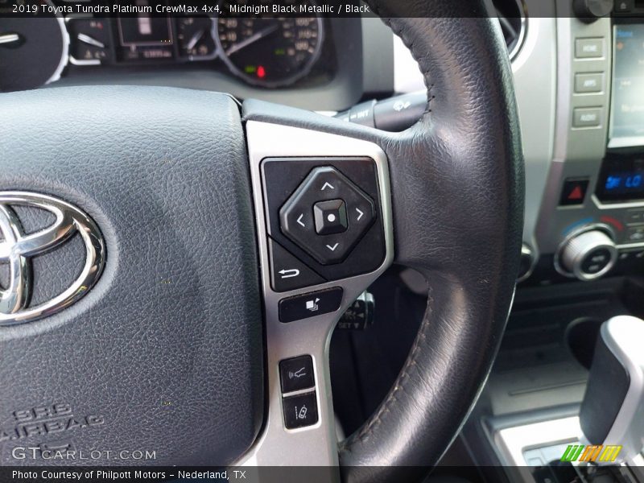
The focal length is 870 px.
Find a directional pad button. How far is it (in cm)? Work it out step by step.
Position in the image: (327, 215)
Edges: (310, 254), (344, 175)
Span in pixels = √((344 - 310)² + (254 - 175)²) = 86 px
Real span ≈ 3.4 cm
Distance from the camera = focal length · real span / span in pixels = 870 · 3.4 / 86 = 34.4 cm
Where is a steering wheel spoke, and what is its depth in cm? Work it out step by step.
Position in the image: (329, 283)
Edges: (294, 464), (323, 132)
Span in pixels = √((323 - 294)² + (464 - 132)²) = 333 px
Real span ≈ 13.3 cm
Distance from the camera = focal length · real span / span in pixels = 870 · 13.3 / 333 = 34.7 cm
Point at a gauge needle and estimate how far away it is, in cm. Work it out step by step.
Position in the image: (252, 39)
Edges: (225, 53), (277, 25)
Span in pixels = √((277 - 225)² + (53 - 25)²) = 59 px
Real span ≈ 4.0 cm
Distance from the camera = focal length · real span / span in pixels = 870 · 4.0 / 59 = 59.0 cm
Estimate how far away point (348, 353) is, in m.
0.61
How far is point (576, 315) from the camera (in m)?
0.60
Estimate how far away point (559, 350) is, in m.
0.59
